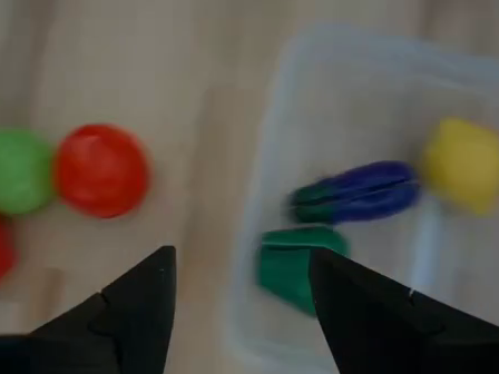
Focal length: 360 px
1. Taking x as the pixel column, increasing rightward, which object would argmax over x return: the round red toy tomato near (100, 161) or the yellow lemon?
the yellow lemon
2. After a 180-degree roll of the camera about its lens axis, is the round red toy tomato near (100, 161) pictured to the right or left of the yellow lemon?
right
